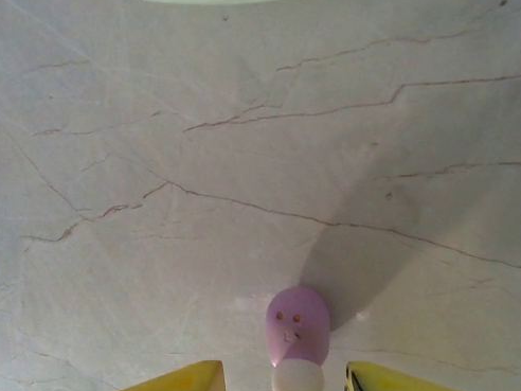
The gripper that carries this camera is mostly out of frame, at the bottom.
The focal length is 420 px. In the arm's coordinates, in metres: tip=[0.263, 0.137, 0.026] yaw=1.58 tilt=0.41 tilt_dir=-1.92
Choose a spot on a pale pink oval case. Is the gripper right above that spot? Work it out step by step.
Pale pink oval case: pixel (298, 314)
Going straight down, the gripper lands at: (284, 383)
Gap right in the picture: about 0.001 m
Gap up in the picture: about 0.013 m
Picture right, in the arm's axes = (cos(yaw), sin(yaw)) = (cos(1.58), sin(1.58)) = (-0.009, 1.000)
Picture up, in the arm's axes = (-sin(yaw), cos(yaw)) = (-1.000, -0.009)
Move = gap right * picture right + gap up * picture up = 0.001 * (-0.009, 1.000) + 0.013 * (-1.000, -0.009) = (-0.013, 0.001) m
New position = tip + move = (0.263, 0.137) + (-0.013, 0.001) = (0.250, 0.138) m
Distance to move = sqrt((-0.013)^2 + 0.001^2) = 0.013 m
Lined up (within 0.02 m)? 0.013 < 0.02, so yes
